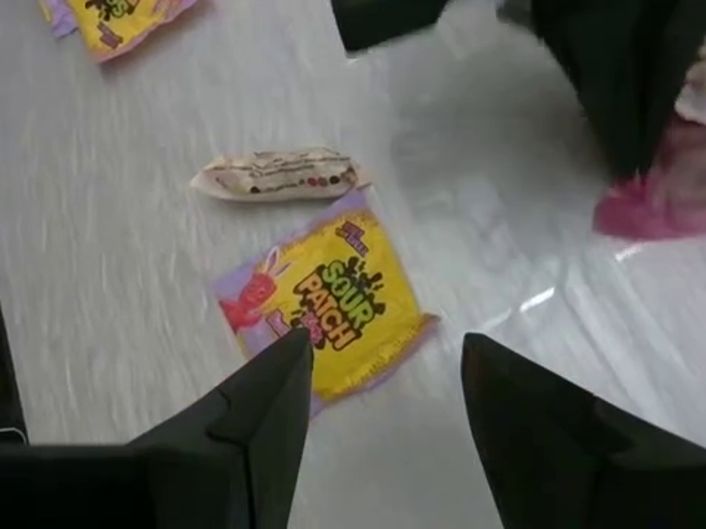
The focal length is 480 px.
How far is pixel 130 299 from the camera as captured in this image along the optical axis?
0.235m

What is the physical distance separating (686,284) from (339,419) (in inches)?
5.62

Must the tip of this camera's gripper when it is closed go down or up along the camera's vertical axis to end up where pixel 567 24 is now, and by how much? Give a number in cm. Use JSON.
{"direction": "up", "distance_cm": 9.0}

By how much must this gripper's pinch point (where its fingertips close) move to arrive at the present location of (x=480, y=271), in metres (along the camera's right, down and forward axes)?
(0.044, -0.016, 0.088)

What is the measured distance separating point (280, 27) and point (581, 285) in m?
0.200

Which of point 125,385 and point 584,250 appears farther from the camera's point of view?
point 125,385

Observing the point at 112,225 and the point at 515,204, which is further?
the point at 112,225

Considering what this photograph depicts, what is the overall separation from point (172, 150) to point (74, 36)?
0.121 meters

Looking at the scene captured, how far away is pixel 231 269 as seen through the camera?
0.223 meters

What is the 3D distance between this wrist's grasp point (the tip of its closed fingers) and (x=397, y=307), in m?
0.079

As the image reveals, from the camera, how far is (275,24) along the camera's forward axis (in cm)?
25.6

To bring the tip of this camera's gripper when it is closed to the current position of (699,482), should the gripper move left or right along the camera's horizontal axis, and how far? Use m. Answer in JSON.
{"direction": "right", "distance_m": 0.024}

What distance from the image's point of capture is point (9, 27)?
0.311 meters

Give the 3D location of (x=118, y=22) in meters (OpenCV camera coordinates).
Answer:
(-0.136, -0.140, 0.271)

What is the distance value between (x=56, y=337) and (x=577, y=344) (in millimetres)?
244

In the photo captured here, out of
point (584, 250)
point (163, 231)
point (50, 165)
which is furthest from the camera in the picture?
point (50, 165)

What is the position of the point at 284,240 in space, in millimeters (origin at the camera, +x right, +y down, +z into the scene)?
(-31, -11, 218)

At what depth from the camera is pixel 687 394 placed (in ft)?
0.556

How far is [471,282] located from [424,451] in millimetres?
70

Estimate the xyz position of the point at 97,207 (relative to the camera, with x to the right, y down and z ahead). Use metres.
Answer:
(-0.138, -0.031, 0.255)

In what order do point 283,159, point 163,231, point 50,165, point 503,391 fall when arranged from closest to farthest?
point 503,391 → point 283,159 → point 163,231 → point 50,165

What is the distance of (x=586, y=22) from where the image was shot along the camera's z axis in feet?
0.469

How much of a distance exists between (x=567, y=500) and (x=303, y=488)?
148 millimetres

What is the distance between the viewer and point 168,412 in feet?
0.702

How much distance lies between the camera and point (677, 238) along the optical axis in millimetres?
182

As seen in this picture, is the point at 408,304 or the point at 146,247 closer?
the point at 408,304

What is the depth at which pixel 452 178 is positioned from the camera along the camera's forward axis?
211 millimetres
